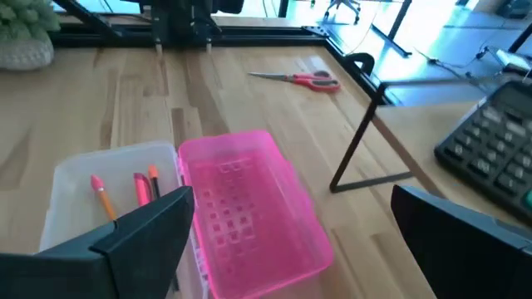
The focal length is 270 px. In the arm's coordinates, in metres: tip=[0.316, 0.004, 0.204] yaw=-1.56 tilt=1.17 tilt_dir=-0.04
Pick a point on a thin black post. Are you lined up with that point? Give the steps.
Thin black post: pixel (357, 142)
Going straight down, the gripper lands: below the picture
Offset right in the picture ≈ 0.107 m
Offset up in the picture ≈ 0.169 m
Picture right, in the arm's axes = (cos(yaw), sin(yaw)) = (cos(-1.56), sin(-1.56)) = (0.011, -1.000)
Picture up, in the arm's axes = (-sin(yaw), cos(yaw)) = (1.000, 0.011)
Move = offset right * picture right + offset up * picture up = 0.107 * (0.011, -1.000) + 0.169 * (1.000, 0.011) = (0.170, -0.105) m
New position = tip + move = (0.316, 0.004) + (0.170, -0.105) = (0.486, -0.101) m
Length of the move = sqrt(0.170^2 + (-0.105)^2) = 0.200 m
Lined up (within 0.02 m)? 0.200 >= 0.02, so no
